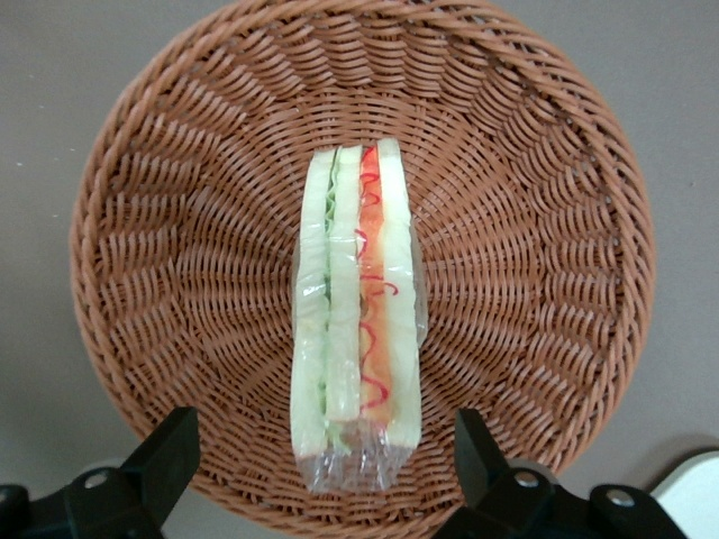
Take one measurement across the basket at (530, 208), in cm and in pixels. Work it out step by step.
Physical span ≈ 28.9 cm
Edge pixels: (72, 268), (653, 268)
Span in pixels = 653 − 72 = 581 px
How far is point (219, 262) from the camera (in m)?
0.259
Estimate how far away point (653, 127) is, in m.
0.247
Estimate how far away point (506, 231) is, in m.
0.248
